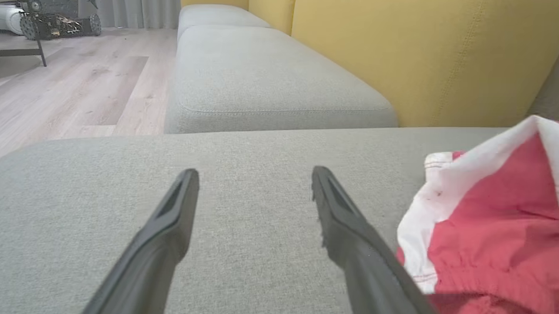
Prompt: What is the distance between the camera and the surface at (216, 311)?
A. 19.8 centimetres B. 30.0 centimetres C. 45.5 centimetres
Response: A

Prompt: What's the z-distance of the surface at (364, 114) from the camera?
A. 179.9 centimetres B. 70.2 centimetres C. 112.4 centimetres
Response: B

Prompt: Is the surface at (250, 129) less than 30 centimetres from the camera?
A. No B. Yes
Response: A

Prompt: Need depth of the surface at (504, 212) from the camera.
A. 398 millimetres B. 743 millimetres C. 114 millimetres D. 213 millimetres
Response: D

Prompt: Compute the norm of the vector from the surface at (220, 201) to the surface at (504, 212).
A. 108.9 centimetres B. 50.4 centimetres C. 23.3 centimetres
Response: C

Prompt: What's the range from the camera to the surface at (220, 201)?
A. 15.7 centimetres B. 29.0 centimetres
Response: B

